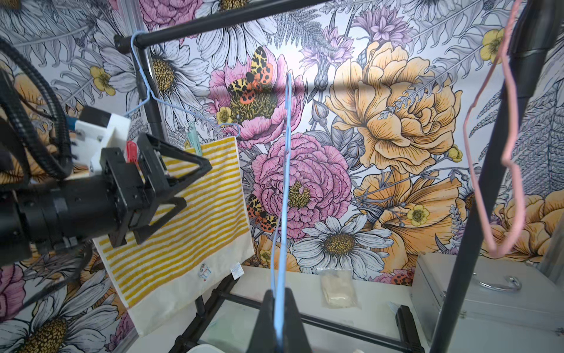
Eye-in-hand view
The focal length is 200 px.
From the viewpoint of this photo, the spot at pixel x=411, y=72 is 50.2 centimeters away.
The spot at pixel x=278, y=319 lies at roughly 7.3 centimeters from the camera.
The spot at pixel x=377, y=204 is at a depth of 62.2 centimeters.
The distance between the lens and the spot at pixel x=275, y=76 is 58.1 centimeters.
The image puts the spot at pixel x=332, y=270 at a depth of 72.7 centimeters.
Measured point to point, the spot at pixel x=337, y=116 and the spot at pixel x=278, y=319 are 57.8 centimeters apart.
